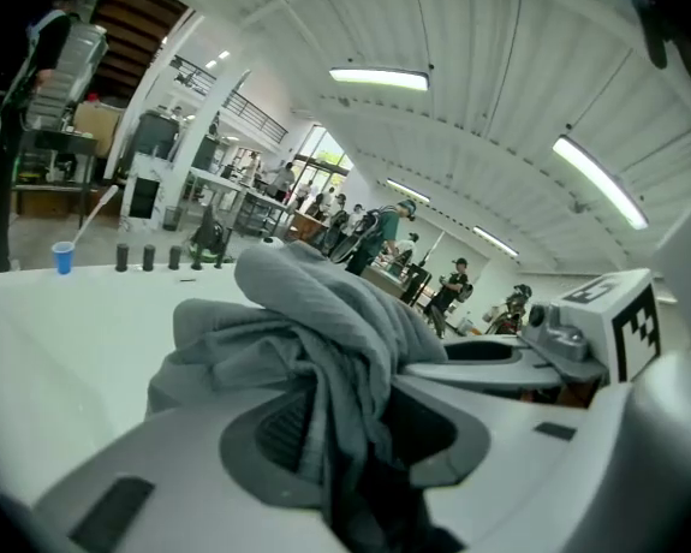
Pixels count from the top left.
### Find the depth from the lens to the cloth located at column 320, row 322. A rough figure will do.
The camera is 4 in from the cloth located at column 320, row 322.

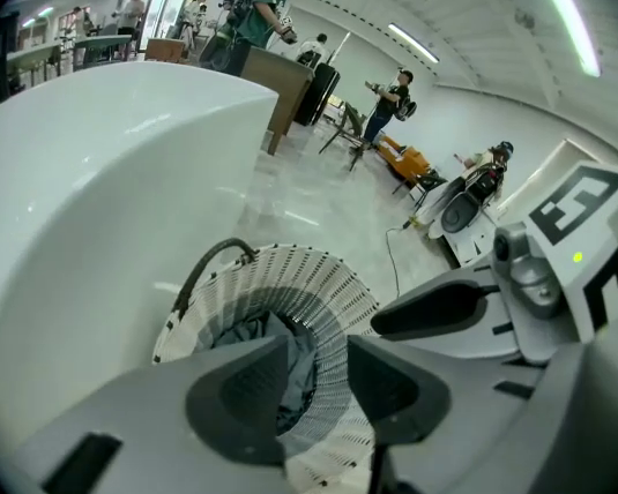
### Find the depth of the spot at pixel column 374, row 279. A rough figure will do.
The camera is 40 in from the spot at pixel column 374, row 279.

